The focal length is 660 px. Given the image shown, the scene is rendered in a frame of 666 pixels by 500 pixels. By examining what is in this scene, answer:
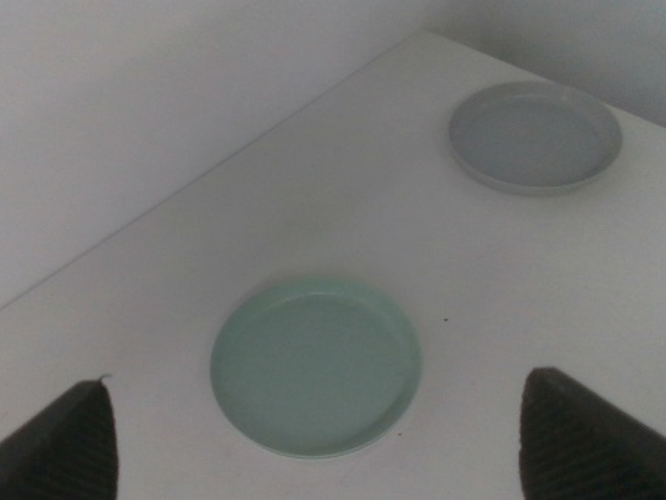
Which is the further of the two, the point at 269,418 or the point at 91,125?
the point at 91,125

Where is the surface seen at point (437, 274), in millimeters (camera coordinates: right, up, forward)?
(102, -24, 659)

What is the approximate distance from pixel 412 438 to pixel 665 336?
0.239 meters

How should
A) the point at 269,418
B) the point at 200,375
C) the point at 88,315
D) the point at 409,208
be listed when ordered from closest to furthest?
the point at 269,418
the point at 200,375
the point at 88,315
the point at 409,208

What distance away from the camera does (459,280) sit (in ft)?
2.133

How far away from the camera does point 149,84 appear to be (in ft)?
2.201

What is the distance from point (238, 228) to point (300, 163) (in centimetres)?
11.9

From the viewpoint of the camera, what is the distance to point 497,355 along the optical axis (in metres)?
0.595

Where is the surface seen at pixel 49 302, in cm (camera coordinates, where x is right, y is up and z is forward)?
(-29.8, -5.5, 68.7)

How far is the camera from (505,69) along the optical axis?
0.864 m

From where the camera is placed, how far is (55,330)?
662 mm

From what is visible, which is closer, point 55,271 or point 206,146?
point 55,271

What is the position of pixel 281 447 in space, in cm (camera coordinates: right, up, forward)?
(-4.2, -16.3, 54.7)

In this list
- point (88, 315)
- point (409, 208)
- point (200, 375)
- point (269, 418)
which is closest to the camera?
point (269, 418)

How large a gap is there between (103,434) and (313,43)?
757mm

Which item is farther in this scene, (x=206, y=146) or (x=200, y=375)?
(x=206, y=146)

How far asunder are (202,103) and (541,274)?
39.9 cm

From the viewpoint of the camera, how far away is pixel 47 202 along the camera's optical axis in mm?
654

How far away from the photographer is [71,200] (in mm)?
672

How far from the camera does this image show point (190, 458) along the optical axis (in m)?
0.557

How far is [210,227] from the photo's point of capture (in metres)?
0.744

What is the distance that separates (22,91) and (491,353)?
0.473 m

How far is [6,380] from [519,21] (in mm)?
823
